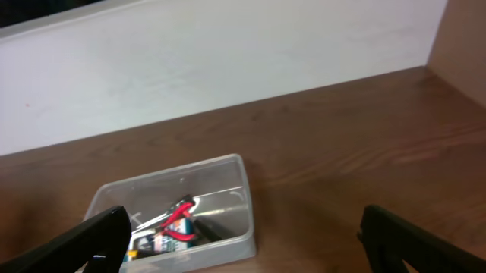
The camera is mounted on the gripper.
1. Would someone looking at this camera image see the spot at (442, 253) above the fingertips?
no
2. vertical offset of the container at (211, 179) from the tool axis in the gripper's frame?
down 238 mm
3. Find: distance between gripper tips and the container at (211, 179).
450 mm
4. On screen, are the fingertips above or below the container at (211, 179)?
below
